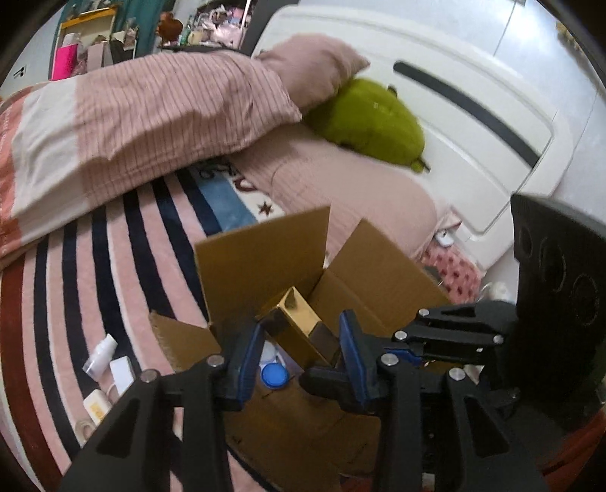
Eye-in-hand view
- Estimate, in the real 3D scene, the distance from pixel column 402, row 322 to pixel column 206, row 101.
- Approx. 44.9 centimetres.
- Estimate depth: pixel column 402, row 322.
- Approx. 20.1 centimetres.
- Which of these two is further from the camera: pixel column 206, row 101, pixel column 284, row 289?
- Pixel column 206, row 101.
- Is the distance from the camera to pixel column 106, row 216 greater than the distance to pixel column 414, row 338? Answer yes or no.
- Yes.
